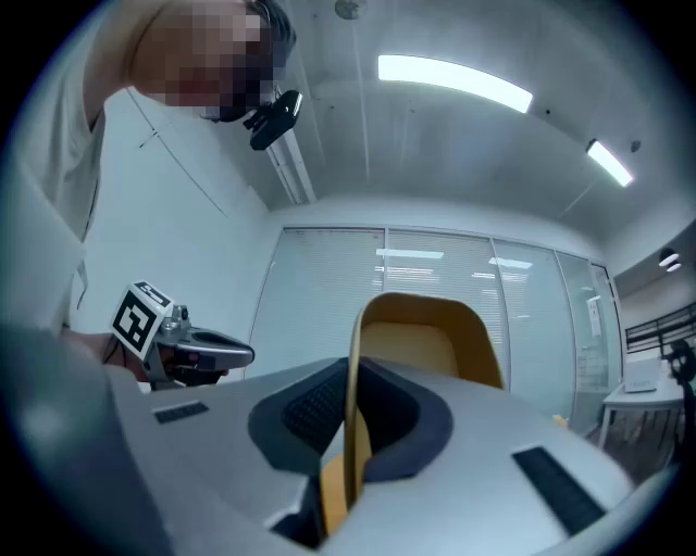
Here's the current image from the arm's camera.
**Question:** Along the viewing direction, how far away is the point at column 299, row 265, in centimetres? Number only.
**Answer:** 142.3

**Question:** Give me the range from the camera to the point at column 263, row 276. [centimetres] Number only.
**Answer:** 140.9

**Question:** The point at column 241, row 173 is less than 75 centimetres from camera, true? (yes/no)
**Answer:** no

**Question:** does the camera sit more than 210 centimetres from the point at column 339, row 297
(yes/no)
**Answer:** no

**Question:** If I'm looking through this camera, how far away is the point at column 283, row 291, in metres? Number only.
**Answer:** 1.341

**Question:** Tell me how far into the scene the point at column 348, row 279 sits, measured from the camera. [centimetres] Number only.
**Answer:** 132.1

